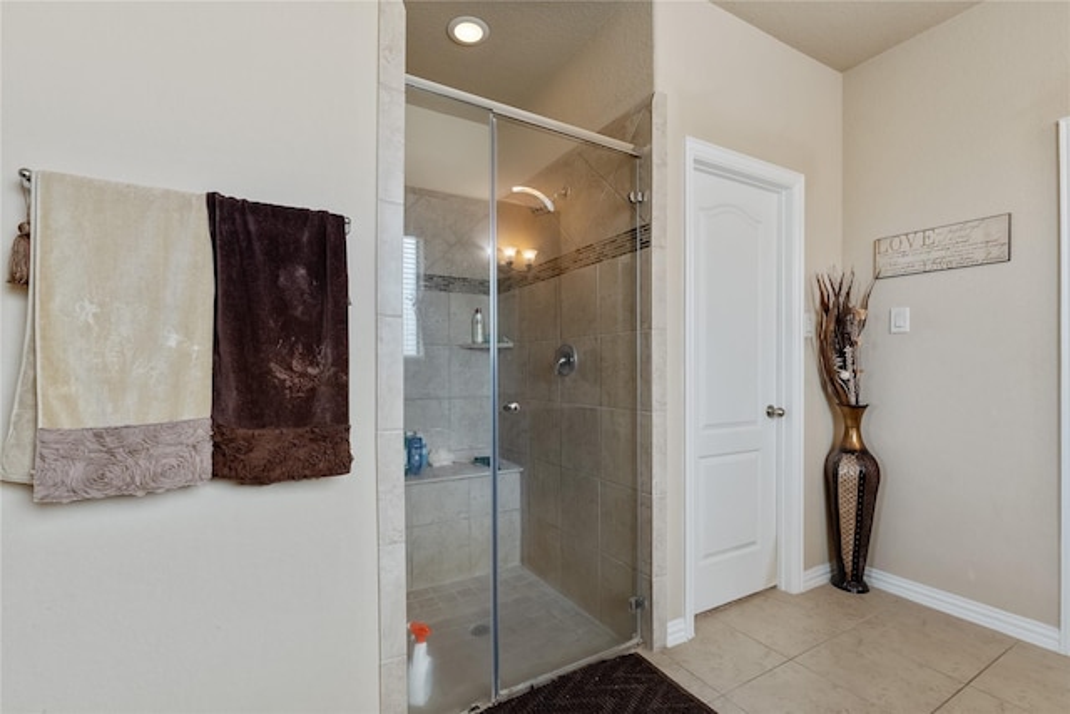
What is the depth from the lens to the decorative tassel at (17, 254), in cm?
105.2
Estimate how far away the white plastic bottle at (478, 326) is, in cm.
189.7
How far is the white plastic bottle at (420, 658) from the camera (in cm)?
165.6
